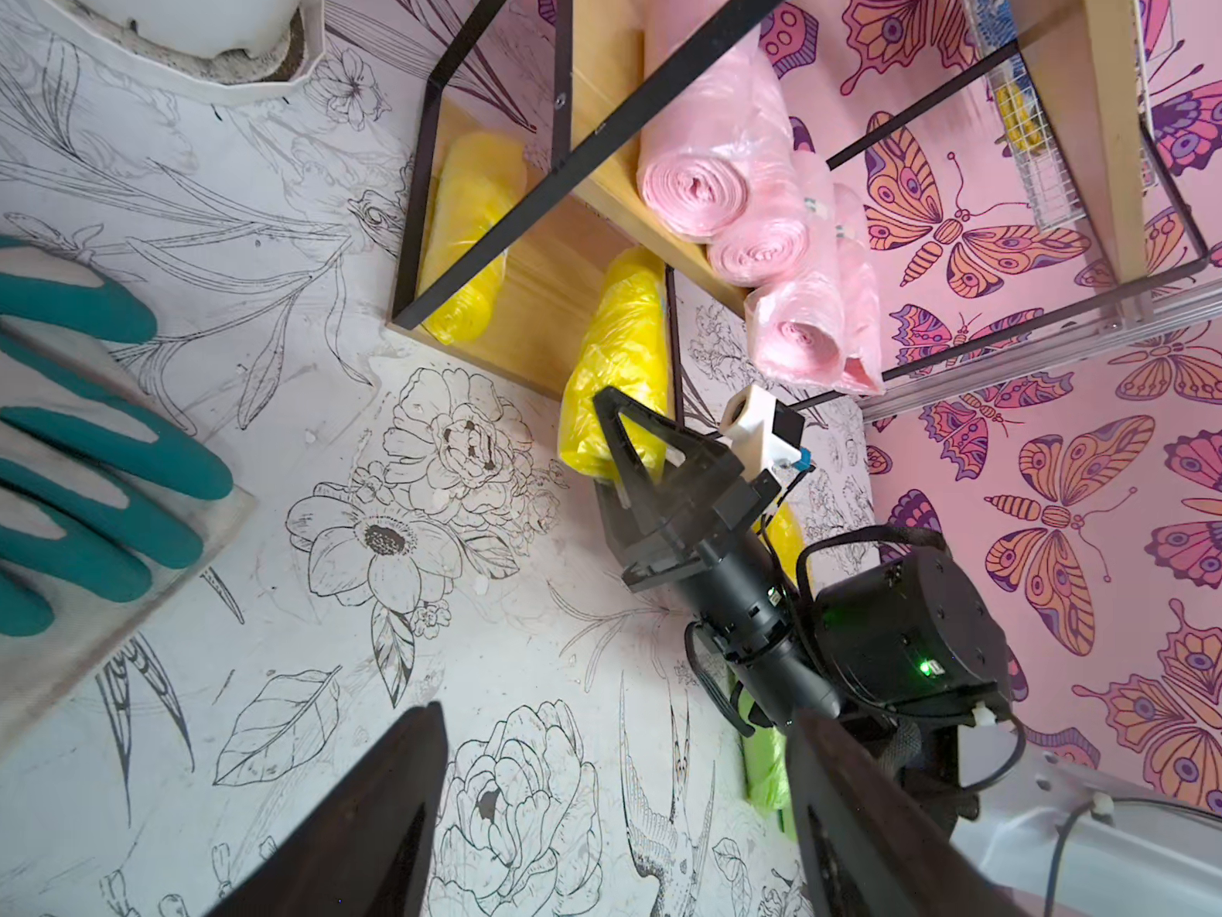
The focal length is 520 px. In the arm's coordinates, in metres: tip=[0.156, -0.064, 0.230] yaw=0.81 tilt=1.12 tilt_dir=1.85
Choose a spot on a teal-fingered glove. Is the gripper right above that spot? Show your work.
Teal-fingered glove: pixel (63, 470)
Where the gripper would land: (268, 715)
Error right in the image ≈ -0.092 m
Error up in the image ≈ 0.077 m
Image right, in the arm's axes = (cos(yaw), sin(yaw)) = (cos(0.81), sin(0.81)) = (0.689, 0.724)
Image up, in the arm's axes = (-sin(yaw), cos(yaw)) = (-0.724, 0.689)
Move = error right × image right + error up × image up = -0.092 × (0.689, 0.724) + 0.077 × (-0.724, 0.689) = (-0.119, -0.014) m
Target = tip + move = (0.156, -0.064) + (-0.119, -0.014) = (0.037, -0.078) m
Length of the move = √((-0.119)² + (-0.014)²) = 0.120 m
Lined up (within 0.02 m)? 0.120 ≥ 0.02, so no
